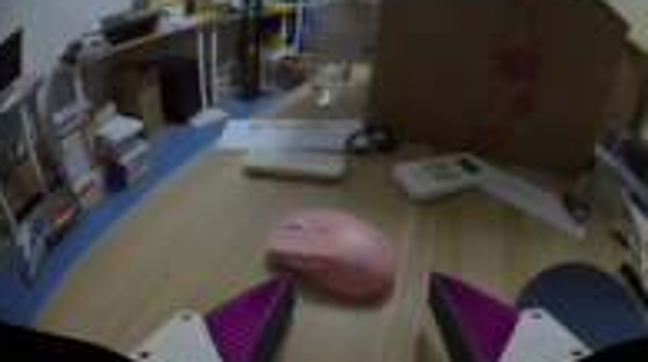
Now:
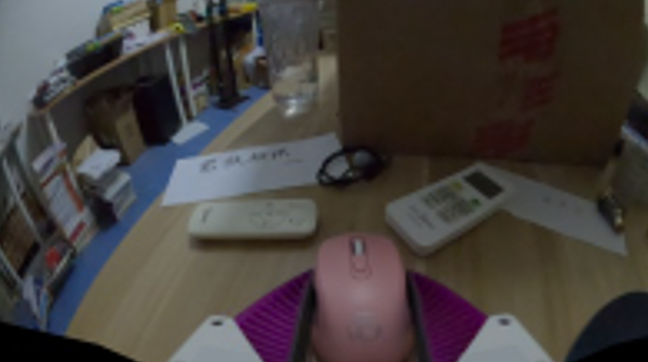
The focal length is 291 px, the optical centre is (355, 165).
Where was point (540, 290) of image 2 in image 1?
[502, 241]
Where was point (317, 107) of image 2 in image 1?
[345, 101]
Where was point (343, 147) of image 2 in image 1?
[366, 128]
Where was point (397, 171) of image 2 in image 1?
[404, 151]
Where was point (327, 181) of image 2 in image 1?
[352, 148]
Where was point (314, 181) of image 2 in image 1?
[341, 147]
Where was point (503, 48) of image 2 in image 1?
[494, 69]
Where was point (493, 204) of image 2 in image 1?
[473, 179]
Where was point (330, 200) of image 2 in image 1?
[353, 161]
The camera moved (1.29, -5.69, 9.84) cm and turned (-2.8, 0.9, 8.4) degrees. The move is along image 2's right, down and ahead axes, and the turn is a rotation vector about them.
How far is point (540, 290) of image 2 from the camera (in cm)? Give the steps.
In image 1: (502, 241)
Lens distortion: too large to triangulate
Depth ≈ 18.4 cm
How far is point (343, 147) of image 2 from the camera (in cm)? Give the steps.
In image 1: (366, 128)
Lens distortion: small
Corrected for the turn = (366, 128) rotated by (2.8, -0.9, -8.4) degrees = (355, 113)
Parallax in y = 113 − 147 = -34 px
Pixels from centre = 113 − 165 = -52 px
Depth = (focal length × move down − pixels from centre × move ahead) / parallax = (291 × (-5.69) − (-52) × 9.84) / (-34) = (-1655.79 − (-511.68)) / (-34) = -1144.11 / (-34) = 33.7 cm
